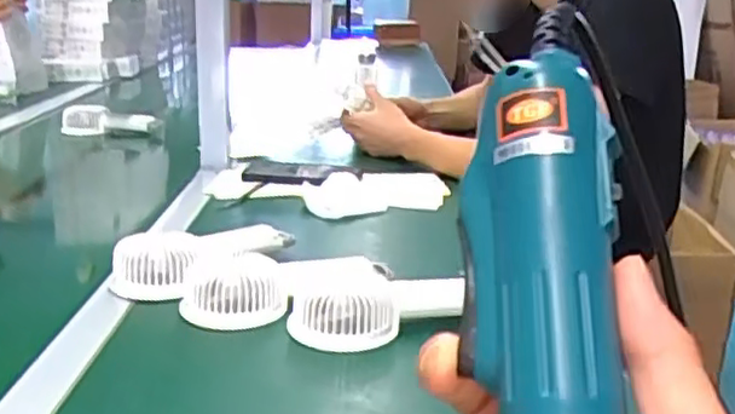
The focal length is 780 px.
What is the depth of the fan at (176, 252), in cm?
74.5
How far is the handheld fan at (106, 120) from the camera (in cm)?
136.3
